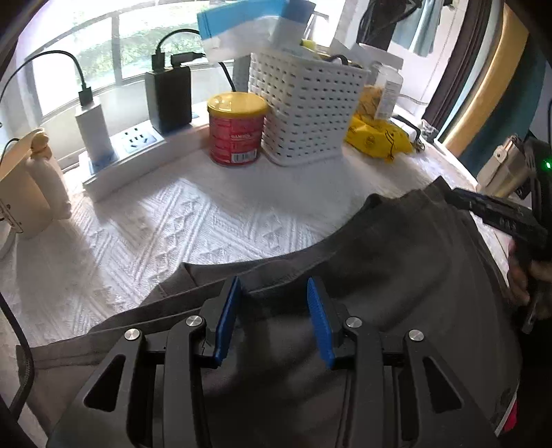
Query: Quick one: depth of the spot at (x=362, y=239)? Answer in a sentence.
Result: That's 153 mm.
Query: what is distance of the spot at (x=130, y=331) to the camera
Tell me briefly.
Result: Close to 65 mm.
Query: How much more distant than the spot at (x=226, y=260) is the spot at (x=283, y=152)? Answer in a sentence.
Result: I'd say 56 mm.
Query: Of the spot at (x=348, y=83) and the spot at (x=218, y=388), which sits deeper in the scene? Answer in a sentence.
Result: My answer is the spot at (x=348, y=83).
Query: How far back from the lens is the spot at (x=283, y=147)? Tell me briefly.
Result: Depth: 197 mm.
